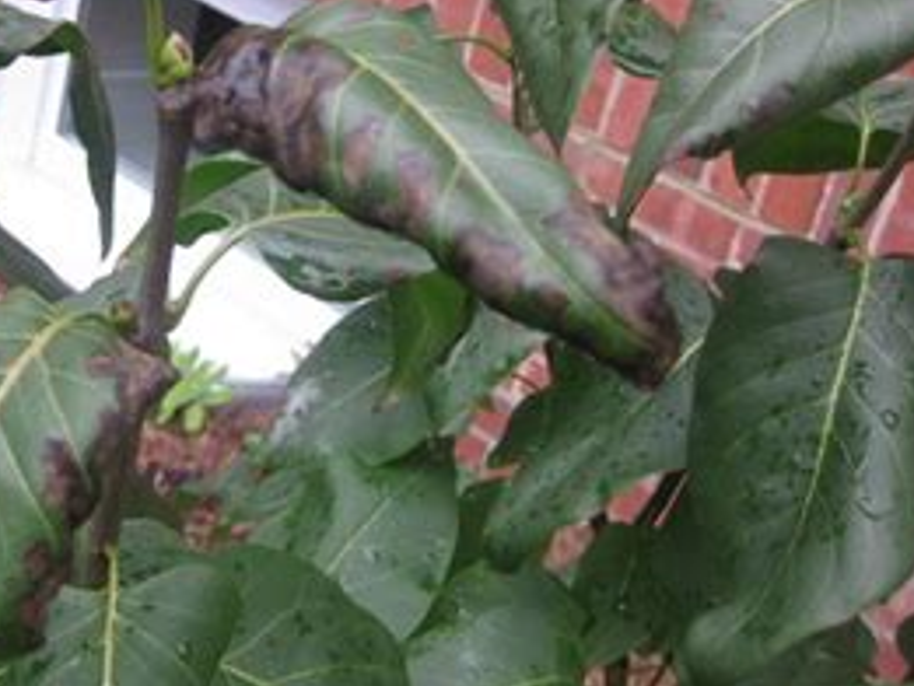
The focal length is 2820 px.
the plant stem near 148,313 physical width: 0.7 cm.
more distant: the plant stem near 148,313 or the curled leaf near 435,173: The plant stem.
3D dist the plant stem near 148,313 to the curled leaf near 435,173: 12.5 cm.
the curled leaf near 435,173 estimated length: 11.3 cm.
